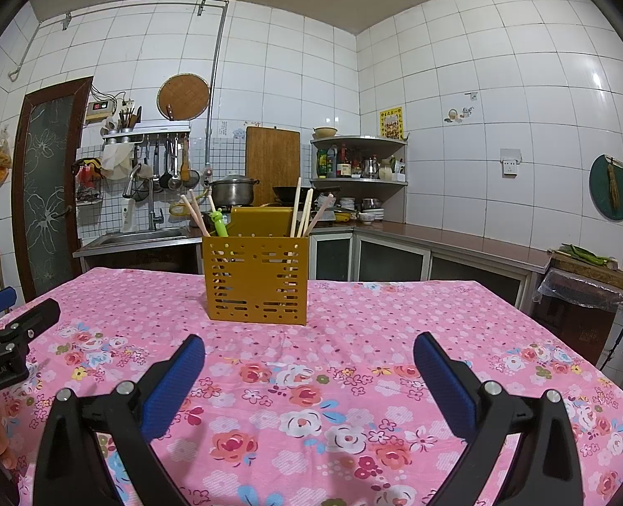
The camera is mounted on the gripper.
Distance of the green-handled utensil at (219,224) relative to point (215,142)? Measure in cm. 143.6
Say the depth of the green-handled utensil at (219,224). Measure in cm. 38.7
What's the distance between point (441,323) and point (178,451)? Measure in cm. 39.4
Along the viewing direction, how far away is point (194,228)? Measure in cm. 140.0
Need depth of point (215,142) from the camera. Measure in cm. 153.0
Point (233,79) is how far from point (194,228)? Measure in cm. 112.9
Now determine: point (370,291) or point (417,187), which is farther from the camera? point (417,187)
